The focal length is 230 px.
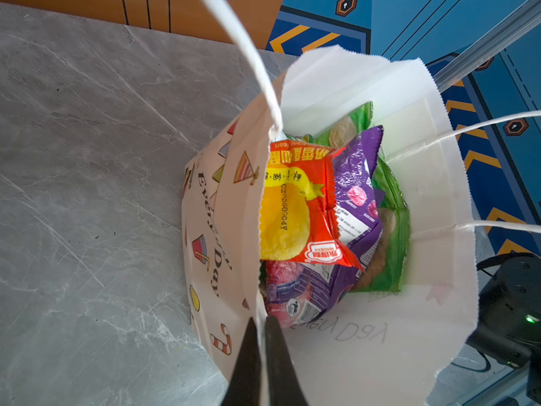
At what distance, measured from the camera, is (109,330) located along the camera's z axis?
27.4 cm

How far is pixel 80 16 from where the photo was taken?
37.7cm

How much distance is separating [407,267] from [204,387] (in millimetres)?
281

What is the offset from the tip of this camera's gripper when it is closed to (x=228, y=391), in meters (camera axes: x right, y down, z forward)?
(-0.008, -0.002, -0.033)

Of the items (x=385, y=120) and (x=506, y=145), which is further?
(x=506, y=145)

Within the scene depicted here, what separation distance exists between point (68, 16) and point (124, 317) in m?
0.450

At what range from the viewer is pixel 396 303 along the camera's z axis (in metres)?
0.173

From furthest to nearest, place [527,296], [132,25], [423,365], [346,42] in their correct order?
[346,42]
[132,25]
[527,296]
[423,365]

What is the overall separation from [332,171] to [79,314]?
326 mm

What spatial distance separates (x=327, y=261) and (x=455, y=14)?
709 millimetres

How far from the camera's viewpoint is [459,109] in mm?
710

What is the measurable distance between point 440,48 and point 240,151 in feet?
2.616

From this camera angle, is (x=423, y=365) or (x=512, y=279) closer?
(x=423, y=365)

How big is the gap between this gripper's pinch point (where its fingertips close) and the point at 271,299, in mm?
60

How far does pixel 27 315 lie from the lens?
25.1 cm

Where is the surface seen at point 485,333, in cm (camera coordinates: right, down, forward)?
(22.9, 13.0, 25.3)

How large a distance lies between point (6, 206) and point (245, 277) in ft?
1.168

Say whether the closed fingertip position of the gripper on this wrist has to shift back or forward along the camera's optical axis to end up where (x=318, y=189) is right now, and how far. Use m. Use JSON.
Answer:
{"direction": "forward", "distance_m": 0.057}

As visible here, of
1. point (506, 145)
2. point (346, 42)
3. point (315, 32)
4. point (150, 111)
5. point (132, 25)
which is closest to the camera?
point (150, 111)

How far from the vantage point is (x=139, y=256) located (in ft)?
1.001

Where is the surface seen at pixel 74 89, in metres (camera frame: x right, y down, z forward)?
(-0.294, -0.159, 0.331)

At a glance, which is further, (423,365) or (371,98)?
(371,98)

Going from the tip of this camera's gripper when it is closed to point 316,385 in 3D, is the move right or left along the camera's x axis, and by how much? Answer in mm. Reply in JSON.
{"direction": "right", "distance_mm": 29}

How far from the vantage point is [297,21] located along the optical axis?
474mm

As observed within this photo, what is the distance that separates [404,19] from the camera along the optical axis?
20.64 inches

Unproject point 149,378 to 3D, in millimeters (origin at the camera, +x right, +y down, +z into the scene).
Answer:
(-146, 199, 276)

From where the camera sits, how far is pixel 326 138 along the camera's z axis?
0.262 meters
